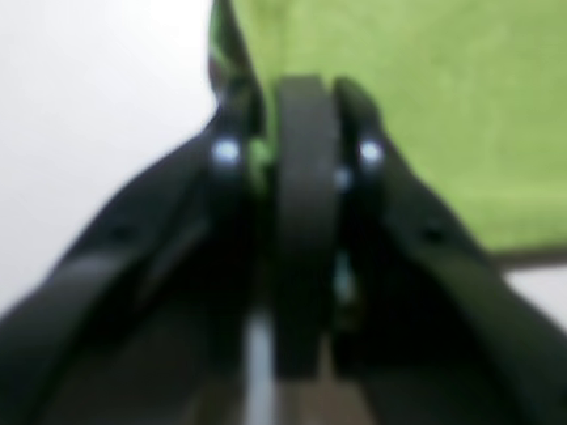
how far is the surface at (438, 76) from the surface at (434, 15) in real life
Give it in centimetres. about 1.3 cm
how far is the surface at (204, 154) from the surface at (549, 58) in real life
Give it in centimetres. about 7.9 cm
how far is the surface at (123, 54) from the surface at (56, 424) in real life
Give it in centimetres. about 9.5 cm
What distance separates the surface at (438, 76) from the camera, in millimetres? about 136 mm
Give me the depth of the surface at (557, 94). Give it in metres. about 0.138 m
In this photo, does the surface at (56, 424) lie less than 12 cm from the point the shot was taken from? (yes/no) yes
